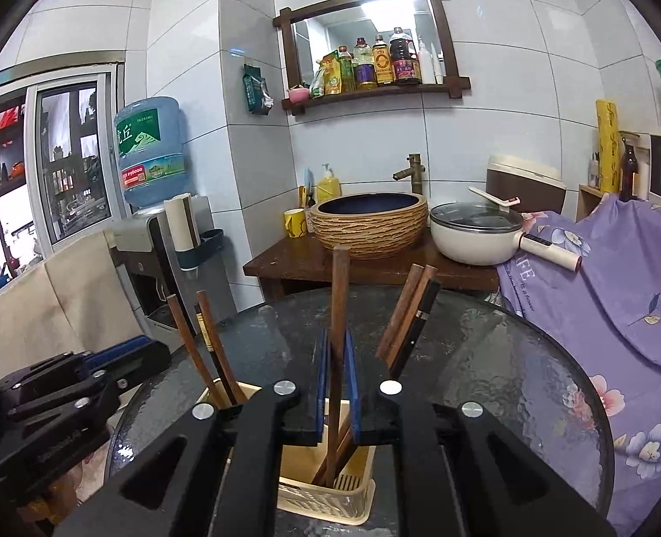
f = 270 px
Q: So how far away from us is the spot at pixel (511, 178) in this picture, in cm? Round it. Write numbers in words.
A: Sixty-five centimetres.
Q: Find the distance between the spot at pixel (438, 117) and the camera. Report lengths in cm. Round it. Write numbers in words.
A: Eighty-five centimetres.
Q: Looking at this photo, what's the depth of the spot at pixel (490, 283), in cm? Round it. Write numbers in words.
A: Fifty-nine centimetres.
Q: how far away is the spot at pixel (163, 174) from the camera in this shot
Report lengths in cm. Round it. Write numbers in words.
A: Seventy-three centimetres.
